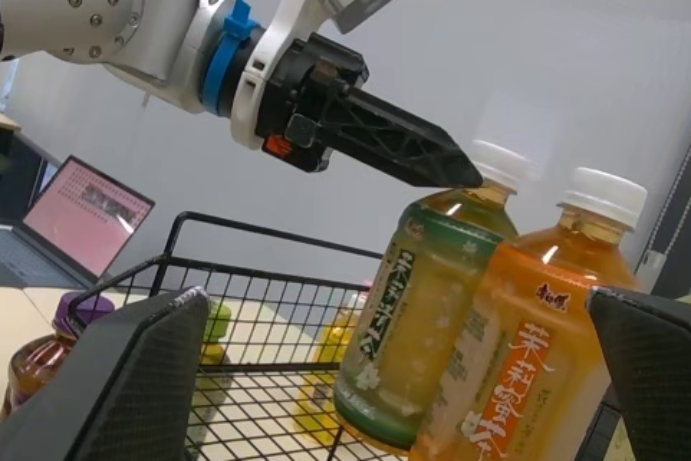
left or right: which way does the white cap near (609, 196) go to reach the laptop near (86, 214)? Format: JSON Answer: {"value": "left"}
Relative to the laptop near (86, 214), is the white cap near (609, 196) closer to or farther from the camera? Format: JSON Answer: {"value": "closer"}
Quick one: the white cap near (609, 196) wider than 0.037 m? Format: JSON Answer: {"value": false}
